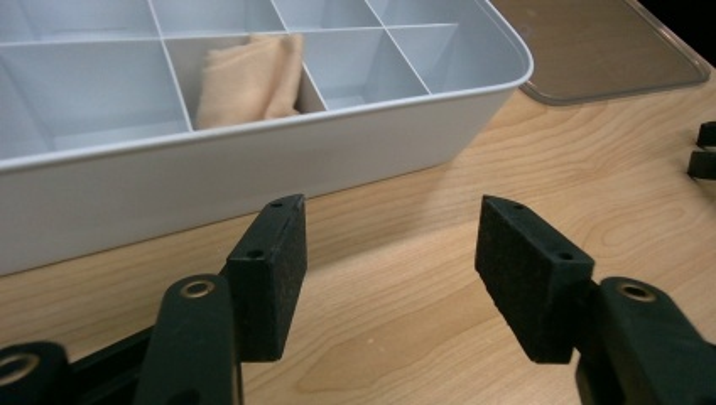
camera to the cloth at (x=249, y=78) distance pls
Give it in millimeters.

About 179 millimeters

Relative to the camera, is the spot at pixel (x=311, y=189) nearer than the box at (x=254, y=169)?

Nope

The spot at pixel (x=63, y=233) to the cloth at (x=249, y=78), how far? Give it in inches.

About 4.0 inches

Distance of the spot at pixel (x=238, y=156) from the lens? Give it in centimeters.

About 14.1 centimeters

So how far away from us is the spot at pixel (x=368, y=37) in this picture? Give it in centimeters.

About 22.1 centimeters

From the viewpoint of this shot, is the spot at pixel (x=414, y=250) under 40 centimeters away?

Yep

